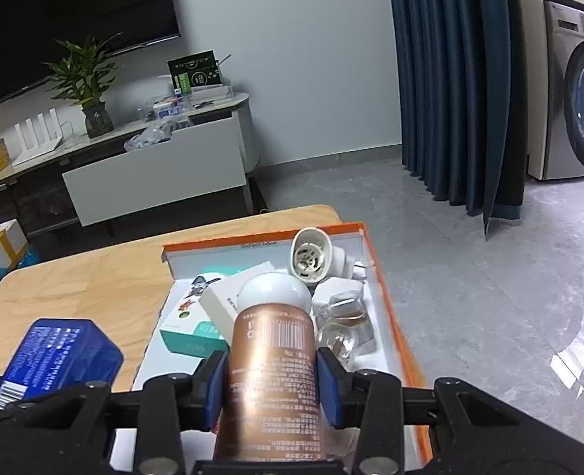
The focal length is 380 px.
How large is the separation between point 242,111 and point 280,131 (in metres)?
0.40

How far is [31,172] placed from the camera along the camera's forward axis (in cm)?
117.4

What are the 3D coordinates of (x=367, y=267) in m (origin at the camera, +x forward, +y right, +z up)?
(0.370, 0.075, -0.030)

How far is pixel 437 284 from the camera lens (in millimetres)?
964

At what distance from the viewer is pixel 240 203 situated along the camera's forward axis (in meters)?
1.55

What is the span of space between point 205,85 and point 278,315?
1459 mm

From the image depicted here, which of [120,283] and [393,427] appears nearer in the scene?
[393,427]

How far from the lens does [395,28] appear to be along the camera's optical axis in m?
1.36

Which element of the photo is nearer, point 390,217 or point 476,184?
point 476,184

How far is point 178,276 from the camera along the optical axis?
0.43 meters

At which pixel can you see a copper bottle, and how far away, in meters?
[274, 368], 0.117 meters

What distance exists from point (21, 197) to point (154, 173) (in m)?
0.61

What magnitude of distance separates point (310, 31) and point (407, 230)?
3.064ft

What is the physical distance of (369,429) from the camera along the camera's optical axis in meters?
0.07

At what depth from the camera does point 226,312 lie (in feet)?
0.94

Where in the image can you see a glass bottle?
(345,317)

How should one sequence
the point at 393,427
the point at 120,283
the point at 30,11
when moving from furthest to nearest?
the point at 30,11 → the point at 120,283 → the point at 393,427

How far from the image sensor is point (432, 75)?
1213mm

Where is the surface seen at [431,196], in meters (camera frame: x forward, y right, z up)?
(1.428, 0.554, 0.171)
